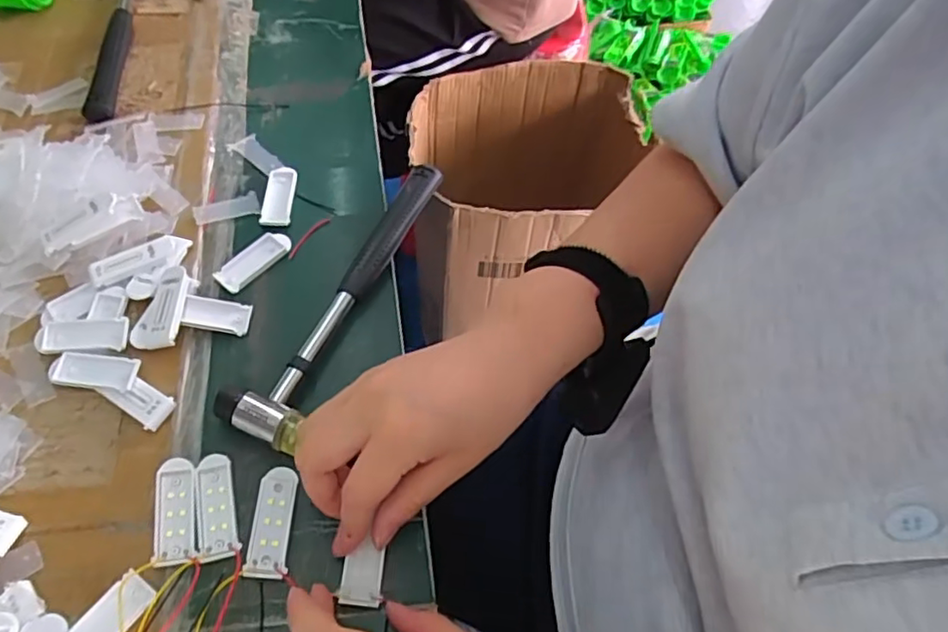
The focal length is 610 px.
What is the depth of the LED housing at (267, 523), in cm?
32.4
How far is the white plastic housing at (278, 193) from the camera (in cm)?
45.7
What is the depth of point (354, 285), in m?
0.393
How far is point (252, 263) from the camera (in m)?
0.420
